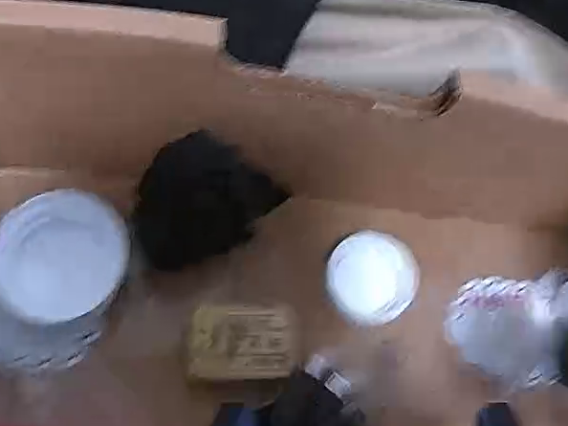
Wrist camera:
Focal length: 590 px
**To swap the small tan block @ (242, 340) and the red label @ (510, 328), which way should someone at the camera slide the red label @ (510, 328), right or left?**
left

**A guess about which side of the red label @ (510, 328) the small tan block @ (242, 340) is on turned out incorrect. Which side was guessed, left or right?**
right

